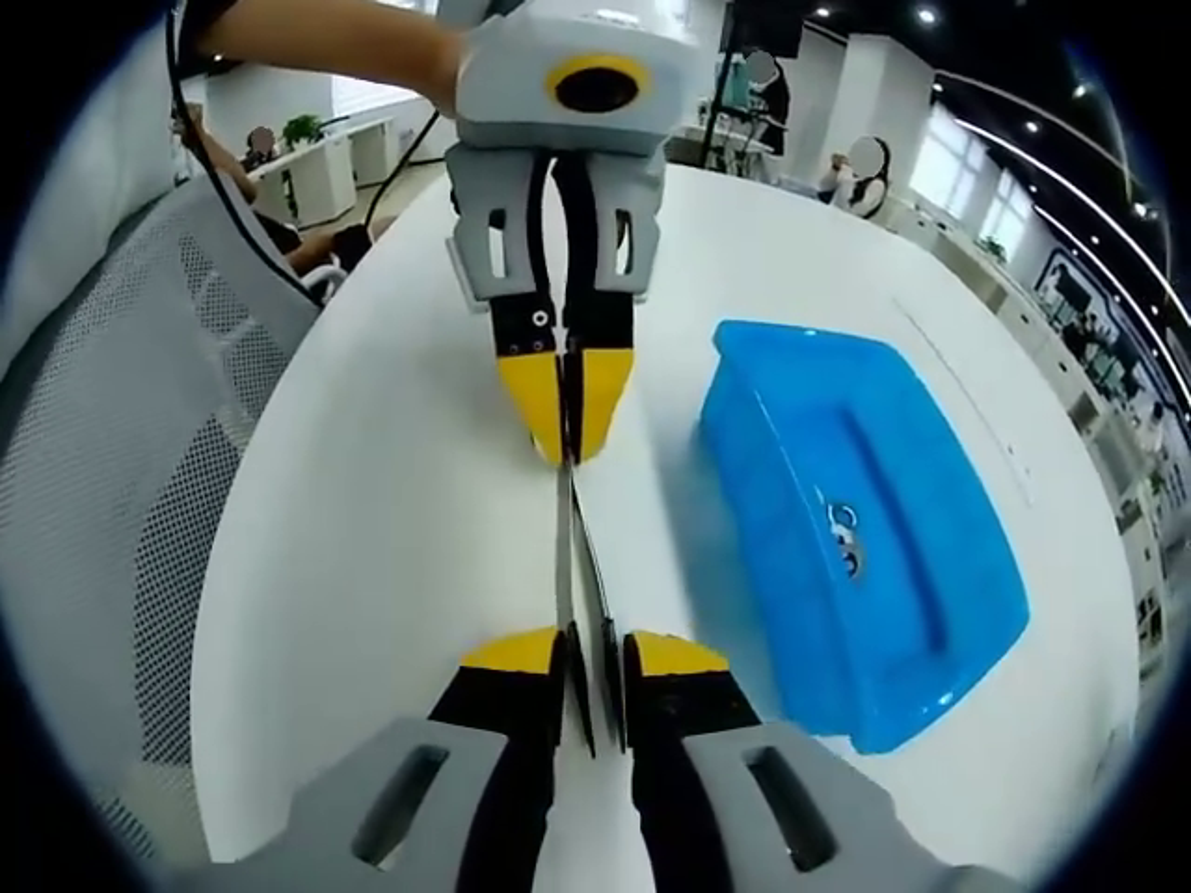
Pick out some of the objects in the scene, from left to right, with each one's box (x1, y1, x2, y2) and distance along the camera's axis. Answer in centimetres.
blue plastic bin: [702, 322, 1029, 753]; 14.4 cm
small metal ring: [828, 502, 858, 530]; 16.0 cm
small metal ring: [841, 545, 865, 579]; 14.5 cm

